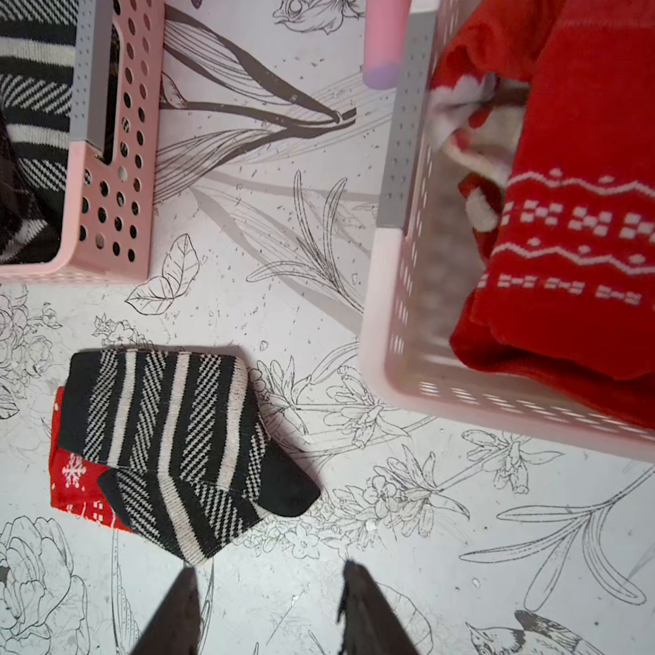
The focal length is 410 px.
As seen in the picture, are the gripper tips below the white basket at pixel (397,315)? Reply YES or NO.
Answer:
YES.
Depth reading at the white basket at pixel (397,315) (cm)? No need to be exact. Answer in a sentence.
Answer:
It's about 18 cm away.
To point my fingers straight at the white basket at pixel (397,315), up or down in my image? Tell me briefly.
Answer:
Up, as the camera sees it.
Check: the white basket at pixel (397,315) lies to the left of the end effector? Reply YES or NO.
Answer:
NO.
